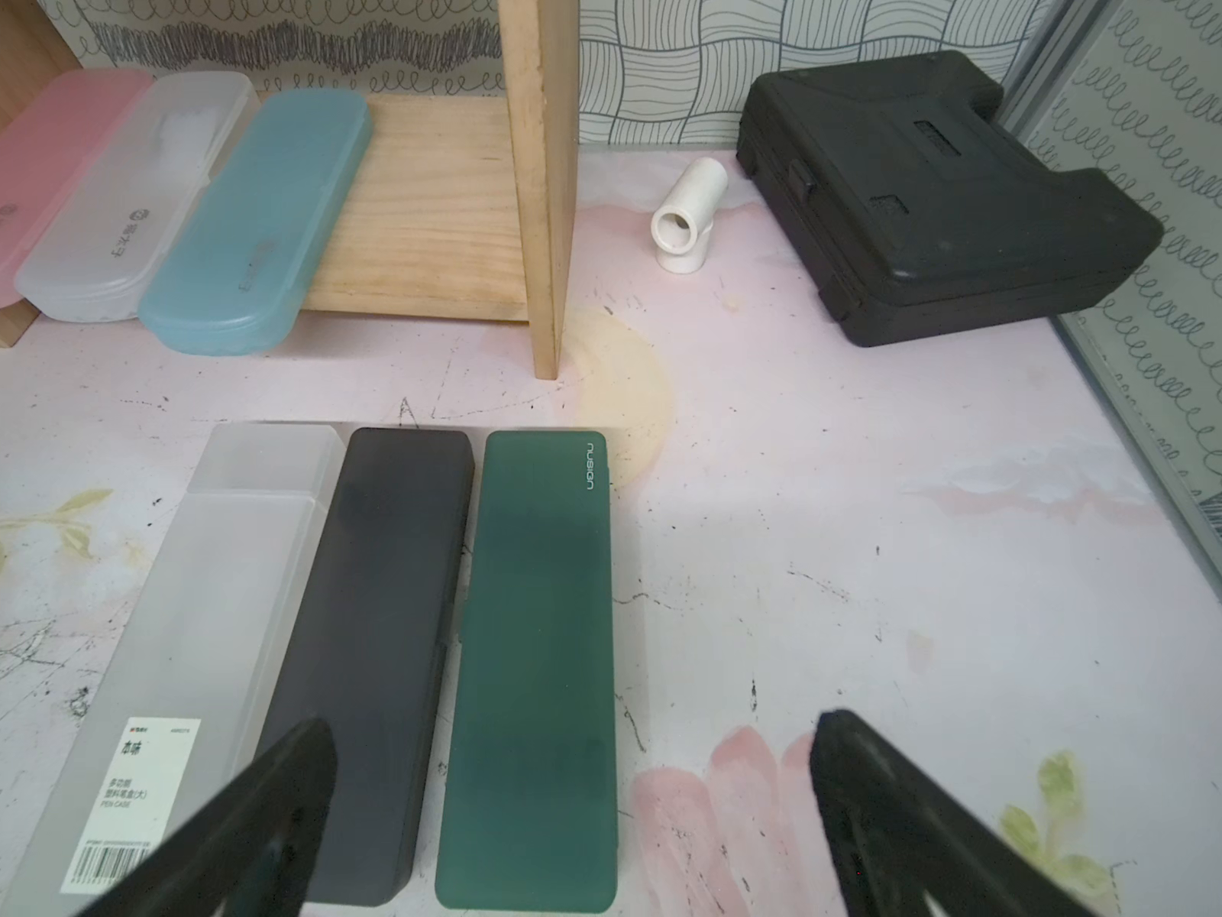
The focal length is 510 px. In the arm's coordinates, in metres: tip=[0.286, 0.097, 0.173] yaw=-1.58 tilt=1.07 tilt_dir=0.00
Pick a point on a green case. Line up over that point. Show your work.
Green case: pixel (526, 848)
Spot straight below the gripper: (574, 791)
Error right in the picture ≈ -0.018 m
Error up in the picture ≈ -0.018 m
Picture right, in the arm's axes = (cos(yaw), sin(yaw)) = (cos(-1.58), sin(-1.58)) = (-0.009, -1.000)
Picture up, in the arm's axes = (-sin(yaw), cos(yaw)) = (1.000, -0.009)
Move = error right × picture right + error up × picture up = -0.018 × (-0.009, -1.000) + (-0.018) × (1.000, -0.009) = (-0.018, 0.018) m
Goal = tip + move = (0.286, 0.097) + (-0.018, 0.018) = (0.268, 0.115) m
Distance to move = √((-0.018)² + 0.018²) = 0.025 m
Lined up already (within 0.02 m)? 0.025 ≥ 0.02, so no
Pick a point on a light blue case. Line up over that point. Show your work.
Light blue case: pixel (221, 300)
Spot straight below the gripper: (574, 791)
Error right in the picture ≈ -0.181 m
Error up in the picture ≈ 0.195 m
Picture right, in the arm's axes = (cos(yaw), sin(yaw)) = (cos(-1.58), sin(-1.58)) = (-0.009, -1.000)
Picture up, in the arm's axes = (-sin(yaw), cos(yaw)) = (1.000, -0.009)
Move = error right × picture right + error up × picture up = -0.181 × (-0.009, -1.000) + 0.195 × (1.000, -0.009) = (0.197, 0.179) m
Goal = tip + move = (0.286, 0.097) + (0.197, 0.179) = (0.483, 0.276) m
Distance to move = √(0.197² + 0.179²) = 0.266 m
Lined up already (within 0.02 m)? 0.266 ≥ 0.02, so no
